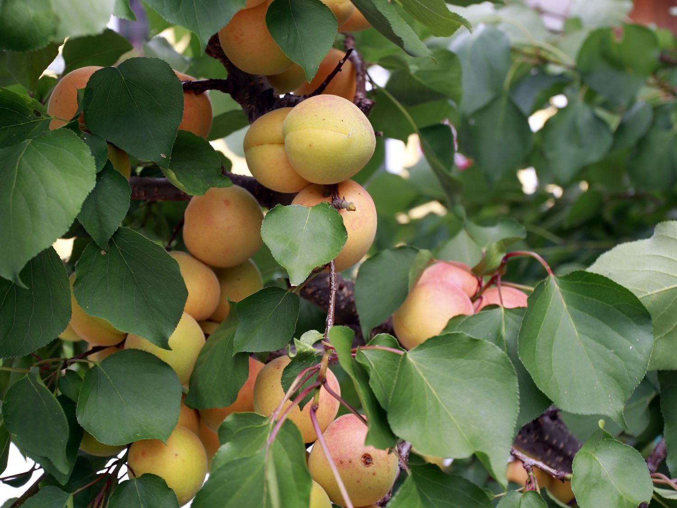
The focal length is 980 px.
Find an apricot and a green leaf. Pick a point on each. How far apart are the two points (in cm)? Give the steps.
Apricot: pixel (327, 139), depth ≈ 43.4 cm
Green leaf: pixel (586, 342), depth ≈ 47.1 cm
Difference across the image ≈ 15.6 cm
Depth difference = 47.1 - 43.4 = 3.7 cm
Total distance = √(difference across the image² + depth difference²) = √(15.6² + 3.7²) = 16.0 cm
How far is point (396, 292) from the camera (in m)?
0.53
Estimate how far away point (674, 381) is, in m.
0.51
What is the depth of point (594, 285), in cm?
48.5
